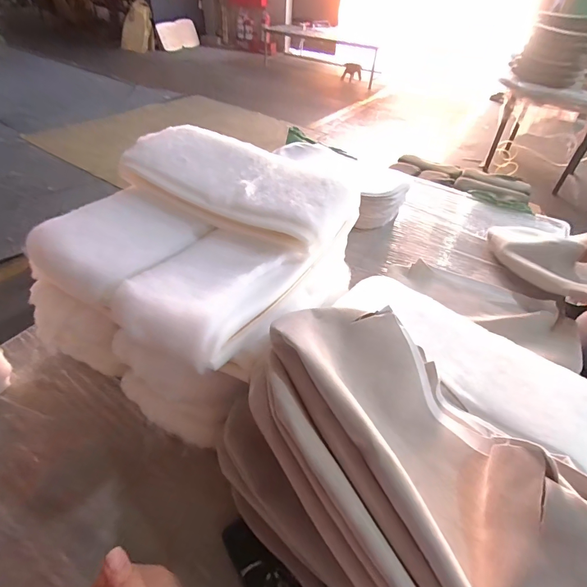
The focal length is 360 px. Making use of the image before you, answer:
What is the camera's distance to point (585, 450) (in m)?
0.520

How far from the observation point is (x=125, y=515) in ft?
1.819

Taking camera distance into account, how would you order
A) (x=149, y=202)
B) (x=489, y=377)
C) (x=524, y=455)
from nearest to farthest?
(x=524, y=455) → (x=489, y=377) → (x=149, y=202)

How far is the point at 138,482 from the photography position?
1.915 feet

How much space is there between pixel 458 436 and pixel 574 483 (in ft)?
0.420

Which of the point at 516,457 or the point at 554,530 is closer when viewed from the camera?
the point at 554,530

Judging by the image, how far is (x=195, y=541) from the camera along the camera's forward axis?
52.5 cm

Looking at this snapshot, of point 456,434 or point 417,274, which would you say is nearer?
point 456,434

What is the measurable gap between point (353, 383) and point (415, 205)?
3.315 ft

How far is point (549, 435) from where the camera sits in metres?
0.533

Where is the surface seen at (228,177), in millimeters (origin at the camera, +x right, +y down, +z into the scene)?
(-122, -216, 676)

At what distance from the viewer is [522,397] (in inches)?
23.07

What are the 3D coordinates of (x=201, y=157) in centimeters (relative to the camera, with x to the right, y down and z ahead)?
(-18.4, -26.9, 72.1)

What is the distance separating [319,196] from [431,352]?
0.345m

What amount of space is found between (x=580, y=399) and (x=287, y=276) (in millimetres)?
510

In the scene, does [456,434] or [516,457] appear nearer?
[516,457]

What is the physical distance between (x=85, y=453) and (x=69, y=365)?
0.614ft

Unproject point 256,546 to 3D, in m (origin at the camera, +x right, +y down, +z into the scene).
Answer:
(-0.053, 0.357, 0.511)

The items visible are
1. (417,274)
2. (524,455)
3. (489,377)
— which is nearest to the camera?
(524,455)

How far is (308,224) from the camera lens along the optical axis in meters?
0.586

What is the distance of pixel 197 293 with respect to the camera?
0.484 m

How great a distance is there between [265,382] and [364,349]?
0.538 feet

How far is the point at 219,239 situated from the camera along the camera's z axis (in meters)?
0.655
